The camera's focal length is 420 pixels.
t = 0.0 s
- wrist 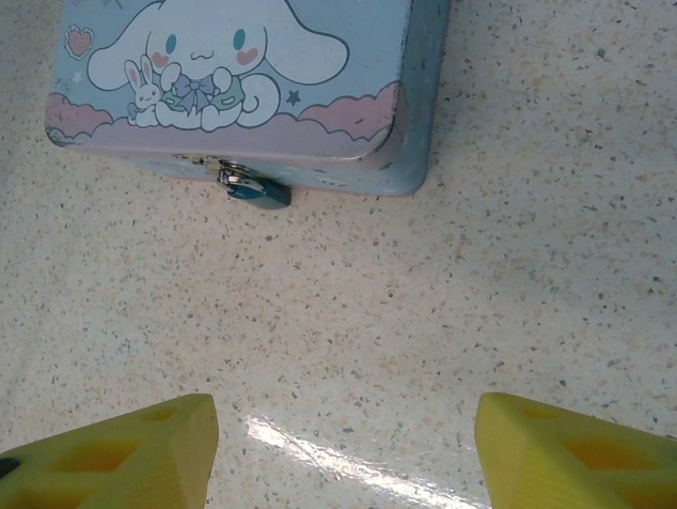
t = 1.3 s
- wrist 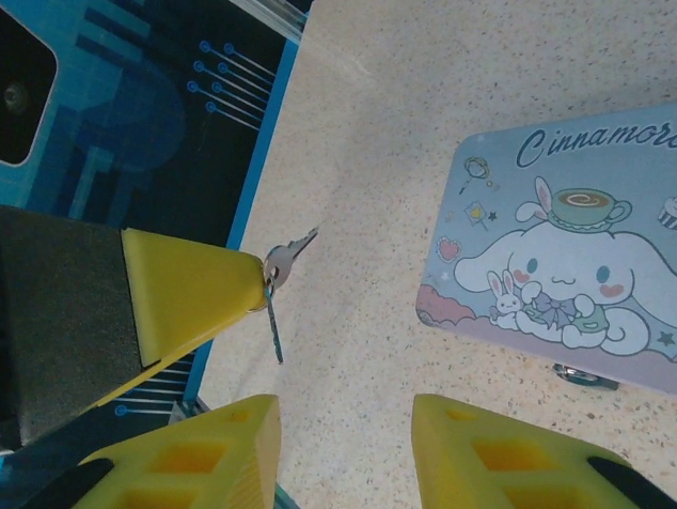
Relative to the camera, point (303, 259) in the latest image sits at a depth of 0.537m.
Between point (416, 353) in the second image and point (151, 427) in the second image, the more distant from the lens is point (151, 427) in the second image.
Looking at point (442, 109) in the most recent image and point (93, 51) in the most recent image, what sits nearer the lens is point (442, 109) in the most recent image.
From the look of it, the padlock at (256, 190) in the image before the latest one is 0.209m from the camera.
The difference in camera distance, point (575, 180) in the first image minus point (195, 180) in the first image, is -0.076m.
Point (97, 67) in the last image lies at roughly 0.629m from the camera.
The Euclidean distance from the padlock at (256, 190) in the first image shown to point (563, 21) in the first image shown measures 0.162m.
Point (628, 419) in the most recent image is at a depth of 0.232m.
